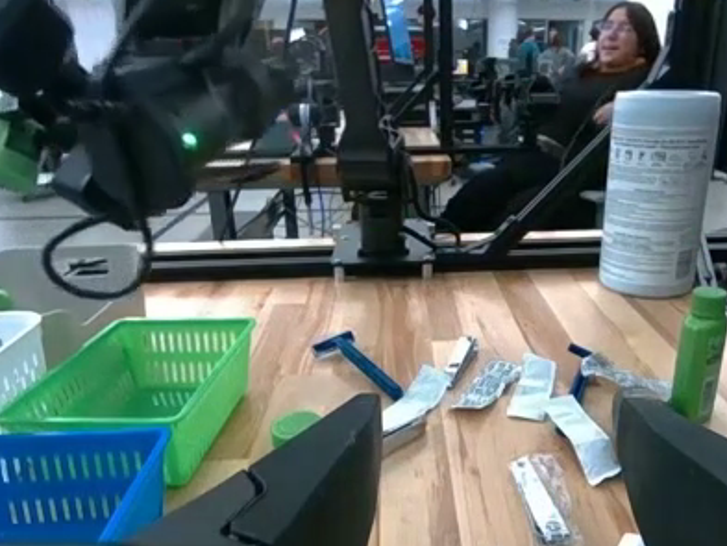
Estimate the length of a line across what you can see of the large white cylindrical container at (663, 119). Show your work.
Actual span ≈ 10.4 cm
Opposite edges: (608, 188), (705, 197)
Span in pixels = √((705 - 608)² + (197 - 188)²) = 97 px
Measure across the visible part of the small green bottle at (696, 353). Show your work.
Actual span ≈ 2.9 cm
Opposite edges: (677, 350), (721, 357)
Span in pixels = √((721 - 677)² + (357 - 350)²) = 45 px
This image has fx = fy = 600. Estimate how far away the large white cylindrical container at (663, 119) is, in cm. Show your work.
Distance = focal length · actual span / span in pixels = 600 · 10.4 / 97 = 64.3 cm
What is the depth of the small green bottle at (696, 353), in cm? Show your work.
Distance = focal length · actual span / span in pixels = 600 · 2.9 / 45 = 38.7 cm
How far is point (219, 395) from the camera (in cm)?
41.2
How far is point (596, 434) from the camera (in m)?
0.40
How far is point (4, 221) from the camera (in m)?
3.90
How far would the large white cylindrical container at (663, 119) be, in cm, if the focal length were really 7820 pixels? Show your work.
Distance = focal length · actual span / span in pixels = 7820 · 10.4 / 97 = 838.4 cm
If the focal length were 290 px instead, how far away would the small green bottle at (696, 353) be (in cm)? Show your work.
Distance = focal length · actual span / span in pixels = 290 · 2.9 / 45 = 18.7 cm
